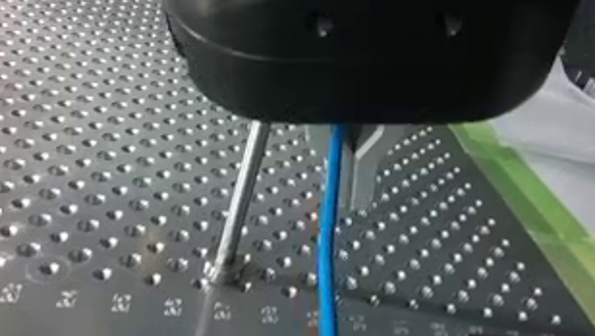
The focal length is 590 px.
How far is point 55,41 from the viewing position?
0.417 m

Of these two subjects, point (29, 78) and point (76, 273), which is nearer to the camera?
point (76, 273)

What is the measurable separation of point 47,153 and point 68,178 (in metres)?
0.024

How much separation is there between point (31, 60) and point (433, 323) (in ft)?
0.979

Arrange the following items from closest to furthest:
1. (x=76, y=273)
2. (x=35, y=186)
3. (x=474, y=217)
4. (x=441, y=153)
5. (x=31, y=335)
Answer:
(x=31, y=335) < (x=76, y=273) < (x=35, y=186) < (x=474, y=217) < (x=441, y=153)

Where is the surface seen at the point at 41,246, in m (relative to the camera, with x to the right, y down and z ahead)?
(-0.106, 0.032, 0.246)

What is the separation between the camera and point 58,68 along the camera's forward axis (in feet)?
1.275

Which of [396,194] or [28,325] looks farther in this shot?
[396,194]

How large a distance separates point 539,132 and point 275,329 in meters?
0.389

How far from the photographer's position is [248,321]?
0.788ft

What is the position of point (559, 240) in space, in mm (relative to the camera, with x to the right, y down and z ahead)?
(164, 45, 366)

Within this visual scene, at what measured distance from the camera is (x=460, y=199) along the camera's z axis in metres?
0.378

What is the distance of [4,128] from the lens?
0.312 metres

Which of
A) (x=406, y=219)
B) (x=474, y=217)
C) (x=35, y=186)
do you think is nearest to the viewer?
(x=35, y=186)

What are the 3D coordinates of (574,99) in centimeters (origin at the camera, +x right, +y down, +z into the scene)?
(34.3, -8.5, 72.4)

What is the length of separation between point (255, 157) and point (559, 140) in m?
0.397

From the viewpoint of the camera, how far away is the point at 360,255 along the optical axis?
0.298 meters

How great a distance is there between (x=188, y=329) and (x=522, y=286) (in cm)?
18.3

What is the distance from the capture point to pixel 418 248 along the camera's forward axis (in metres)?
0.318

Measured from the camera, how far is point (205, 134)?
0.362 metres

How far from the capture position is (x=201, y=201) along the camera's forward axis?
305 millimetres

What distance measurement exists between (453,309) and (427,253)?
4.1 centimetres
